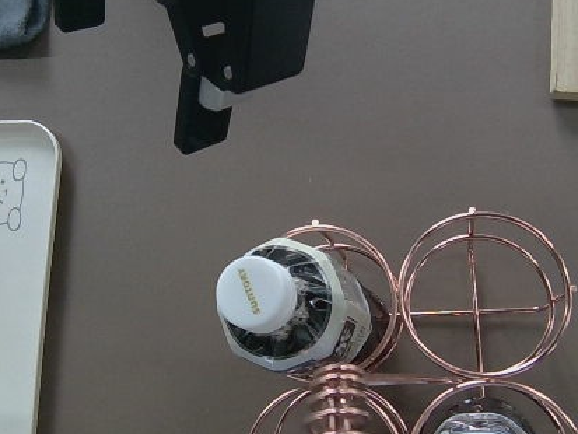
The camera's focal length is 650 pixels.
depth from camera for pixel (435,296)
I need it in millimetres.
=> As far as I can tell, pixel (435,296) is 455 mm from the camera.
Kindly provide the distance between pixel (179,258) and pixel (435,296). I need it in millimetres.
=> The direct distance between pixel (179,258) and pixel (435,296) works out to 192 mm.
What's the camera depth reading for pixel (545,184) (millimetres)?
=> From where the picture was taken, pixel (545,184) is about 455 mm away.
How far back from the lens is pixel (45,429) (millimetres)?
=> The z-distance from the camera to pixel (45,429) is 490 mm.
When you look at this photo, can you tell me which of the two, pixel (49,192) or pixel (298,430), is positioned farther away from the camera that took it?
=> For pixel (49,192) versus pixel (298,430), the deeper object is pixel (49,192).
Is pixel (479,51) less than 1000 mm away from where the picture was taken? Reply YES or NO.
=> YES
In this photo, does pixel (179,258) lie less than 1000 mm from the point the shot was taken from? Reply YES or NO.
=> YES
